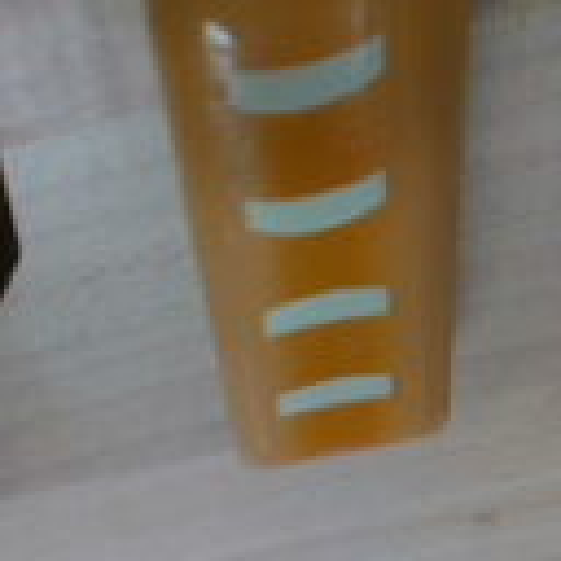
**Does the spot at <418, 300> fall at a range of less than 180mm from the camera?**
yes

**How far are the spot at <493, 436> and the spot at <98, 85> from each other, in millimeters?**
114

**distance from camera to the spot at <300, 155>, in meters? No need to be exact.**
0.08

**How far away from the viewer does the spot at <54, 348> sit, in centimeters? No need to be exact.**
12

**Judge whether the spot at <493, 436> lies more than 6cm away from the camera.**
yes

